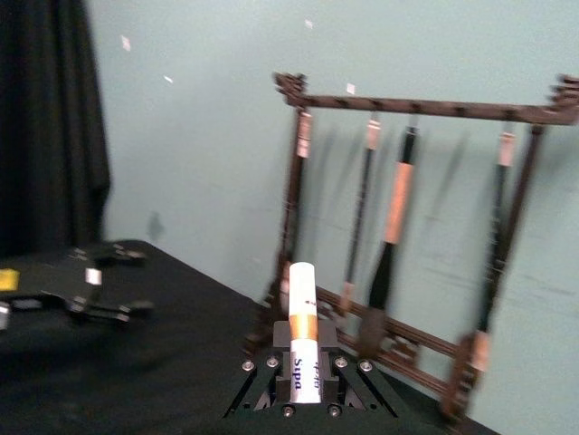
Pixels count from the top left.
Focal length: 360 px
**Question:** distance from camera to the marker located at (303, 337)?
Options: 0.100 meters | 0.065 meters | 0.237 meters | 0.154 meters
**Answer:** 0.154 meters

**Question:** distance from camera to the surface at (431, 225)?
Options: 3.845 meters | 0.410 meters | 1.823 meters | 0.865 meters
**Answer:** 0.410 meters

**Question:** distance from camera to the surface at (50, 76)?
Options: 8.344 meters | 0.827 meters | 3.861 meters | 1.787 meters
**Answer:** 0.827 meters

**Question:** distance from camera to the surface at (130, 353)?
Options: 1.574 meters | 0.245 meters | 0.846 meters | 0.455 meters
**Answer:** 0.455 meters

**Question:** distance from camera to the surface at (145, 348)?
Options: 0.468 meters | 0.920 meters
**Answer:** 0.468 meters

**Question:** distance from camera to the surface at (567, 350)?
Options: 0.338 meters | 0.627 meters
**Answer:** 0.338 meters

